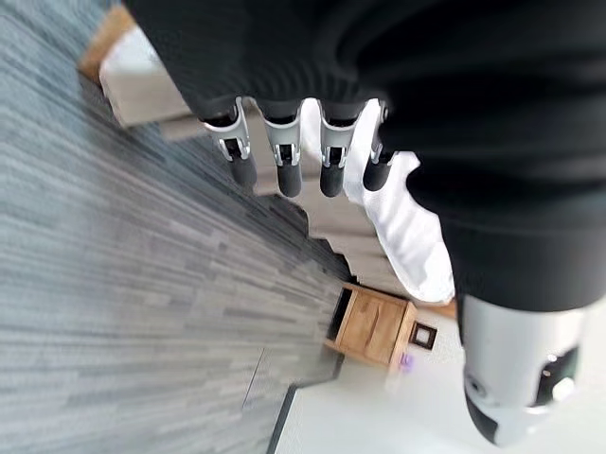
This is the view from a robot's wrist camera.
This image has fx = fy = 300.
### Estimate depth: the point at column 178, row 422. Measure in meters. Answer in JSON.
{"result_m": 0.907}

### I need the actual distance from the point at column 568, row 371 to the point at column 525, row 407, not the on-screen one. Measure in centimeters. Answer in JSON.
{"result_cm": 1.5}

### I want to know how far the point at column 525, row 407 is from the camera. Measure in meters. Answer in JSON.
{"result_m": 0.075}

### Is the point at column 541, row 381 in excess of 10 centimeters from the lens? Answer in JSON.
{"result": false}

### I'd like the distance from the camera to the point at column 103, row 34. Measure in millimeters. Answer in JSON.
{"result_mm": 494}

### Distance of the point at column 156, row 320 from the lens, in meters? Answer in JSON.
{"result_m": 0.766}

